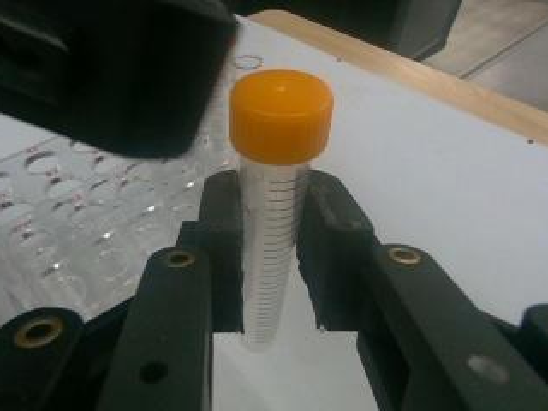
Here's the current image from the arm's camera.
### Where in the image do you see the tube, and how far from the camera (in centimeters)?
(274, 213), 8 cm

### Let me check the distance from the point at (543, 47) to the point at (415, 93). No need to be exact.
236 cm

